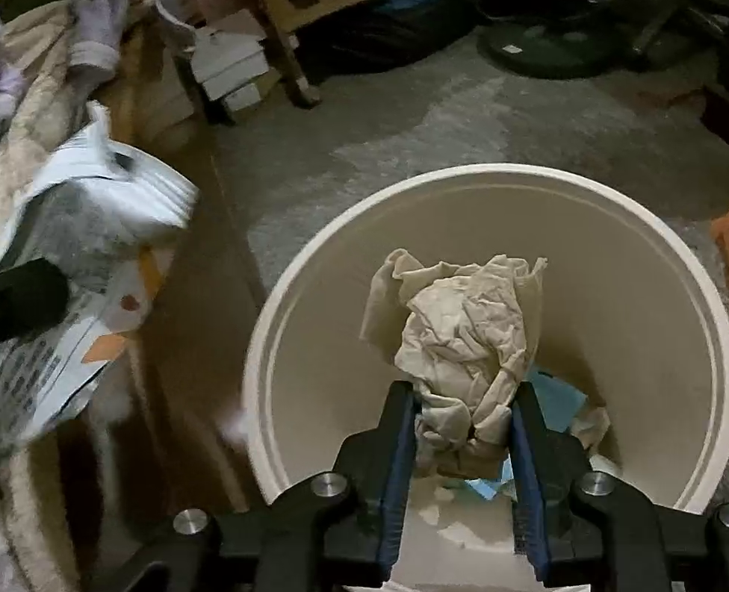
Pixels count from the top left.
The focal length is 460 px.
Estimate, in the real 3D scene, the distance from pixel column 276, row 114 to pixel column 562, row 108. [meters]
0.678 metres.
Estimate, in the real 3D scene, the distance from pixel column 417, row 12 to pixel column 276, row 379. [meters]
0.987 metres.
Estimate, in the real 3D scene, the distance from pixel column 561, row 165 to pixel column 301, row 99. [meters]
0.640 metres.
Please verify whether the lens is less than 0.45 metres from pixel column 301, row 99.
No.
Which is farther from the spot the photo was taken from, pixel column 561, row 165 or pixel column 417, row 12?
Pixel column 417, row 12.
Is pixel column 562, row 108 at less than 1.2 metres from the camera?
Yes.
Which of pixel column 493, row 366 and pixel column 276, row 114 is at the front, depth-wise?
Pixel column 493, row 366.
